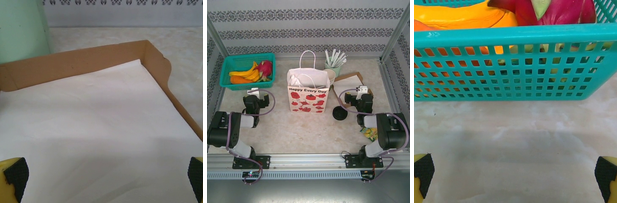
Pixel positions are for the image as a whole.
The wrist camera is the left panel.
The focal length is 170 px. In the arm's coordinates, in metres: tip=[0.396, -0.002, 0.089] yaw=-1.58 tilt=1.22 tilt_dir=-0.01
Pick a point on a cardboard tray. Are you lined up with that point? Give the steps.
Cardboard tray: at (78, 63)
Spot straight below the gripper: (110, 196)
Error right in the picture ≈ -0.039 m
Error up in the picture ≈ 0.154 m
Picture right, in the arm's axes = (cos(yaw), sin(yaw)) = (cos(-1.58), sin(-1.58)) = (-0.009, -1.000)
Picture up, in the arm's axes = (-sin(yaw), cos(yaw)) = (1.000, -0.009)
Move = error right × picture right + error up × picture up = -0.039 × (-0.009, -1.000) + 0.154 × (1.000, -0.009) = (0.154, 0.038) m
Goal = tip + move = (0.396, -0.002) + (0.154, 0.038) = (0.550, 0.036) m
Length of the move = √(0.154² + 0.038²) = 0.159 m
Lined up (within 0.02 m)? 0.159 ≥ 0.02, so no
